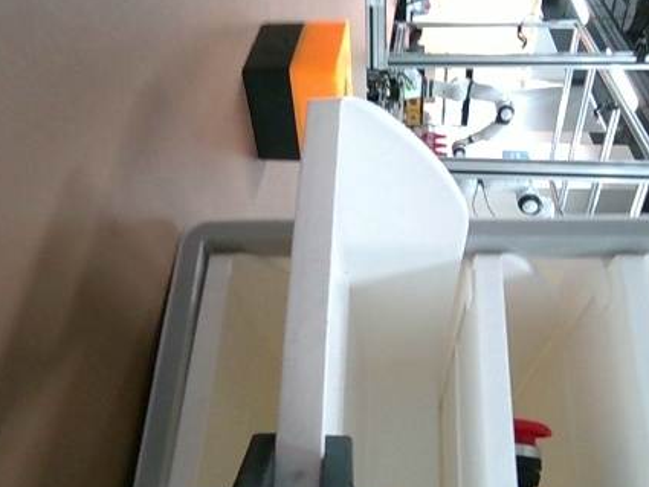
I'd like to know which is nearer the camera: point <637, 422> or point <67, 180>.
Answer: point <67, 180>
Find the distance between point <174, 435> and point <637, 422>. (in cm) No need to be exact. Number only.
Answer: 20
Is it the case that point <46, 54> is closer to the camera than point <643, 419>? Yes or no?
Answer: Yes.
